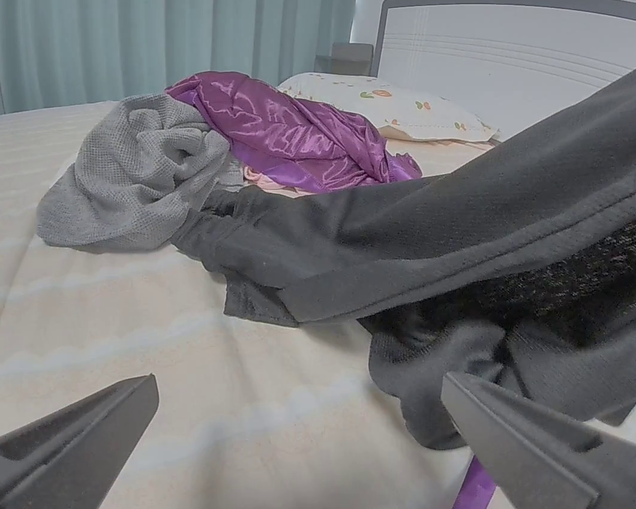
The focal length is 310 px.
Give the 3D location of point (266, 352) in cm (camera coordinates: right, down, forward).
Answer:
(-3.2, 6.2, 19.2)

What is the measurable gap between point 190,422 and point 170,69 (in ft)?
4.799

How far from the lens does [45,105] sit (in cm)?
97.6

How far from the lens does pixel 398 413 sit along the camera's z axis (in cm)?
16.8

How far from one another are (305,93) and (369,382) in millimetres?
952

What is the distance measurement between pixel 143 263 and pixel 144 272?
1.4 cm

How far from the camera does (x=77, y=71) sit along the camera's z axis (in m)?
0.965

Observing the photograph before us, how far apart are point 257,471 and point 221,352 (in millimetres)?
76

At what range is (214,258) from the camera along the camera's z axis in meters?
0.232

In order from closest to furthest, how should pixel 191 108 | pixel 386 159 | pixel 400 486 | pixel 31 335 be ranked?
1. pixel 400 486
2. pixel 31 335
3. pixel 191 108
4. pixel 386 159

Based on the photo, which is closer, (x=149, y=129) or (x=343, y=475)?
(x=343, y=475)

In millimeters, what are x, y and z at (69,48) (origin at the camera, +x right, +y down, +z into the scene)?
(-1038, -851, 896)

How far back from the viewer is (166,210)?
0.255 m

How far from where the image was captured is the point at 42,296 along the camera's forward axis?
7.39 inches

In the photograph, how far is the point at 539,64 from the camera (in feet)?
1.991

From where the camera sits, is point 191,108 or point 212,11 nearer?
point 191,108

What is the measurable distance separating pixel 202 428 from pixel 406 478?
10.7 centimetres

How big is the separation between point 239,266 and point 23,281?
189 mm

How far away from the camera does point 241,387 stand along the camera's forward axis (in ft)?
0.556

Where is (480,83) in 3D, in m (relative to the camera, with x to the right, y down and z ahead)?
(0.484, -0.493, 0.776)

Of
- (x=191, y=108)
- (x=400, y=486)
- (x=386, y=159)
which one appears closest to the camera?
(x=400, y=486)

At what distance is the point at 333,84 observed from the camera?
83.0cm

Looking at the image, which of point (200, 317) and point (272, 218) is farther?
point (272, 218)
